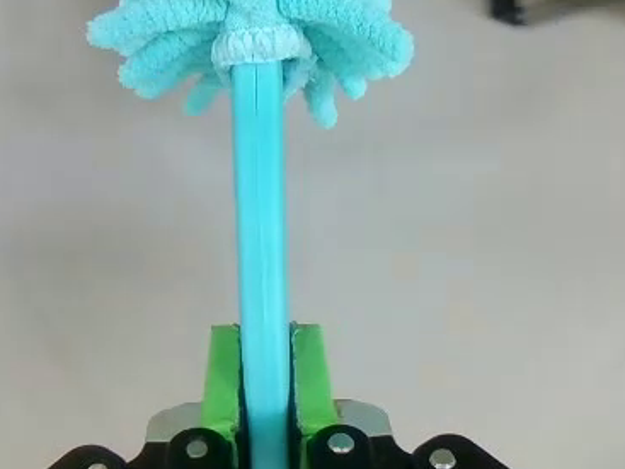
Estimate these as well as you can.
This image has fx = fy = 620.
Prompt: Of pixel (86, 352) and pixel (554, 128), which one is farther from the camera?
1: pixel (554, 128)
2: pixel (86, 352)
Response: 1

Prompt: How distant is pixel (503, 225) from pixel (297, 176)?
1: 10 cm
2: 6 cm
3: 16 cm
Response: 3

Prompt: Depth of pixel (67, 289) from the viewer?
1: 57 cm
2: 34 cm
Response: 2

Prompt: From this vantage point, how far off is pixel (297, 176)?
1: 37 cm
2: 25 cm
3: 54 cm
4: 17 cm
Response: 1

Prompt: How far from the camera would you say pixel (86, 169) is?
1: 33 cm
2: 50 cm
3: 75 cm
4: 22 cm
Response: 1

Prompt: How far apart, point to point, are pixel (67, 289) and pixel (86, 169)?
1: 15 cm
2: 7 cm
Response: 2

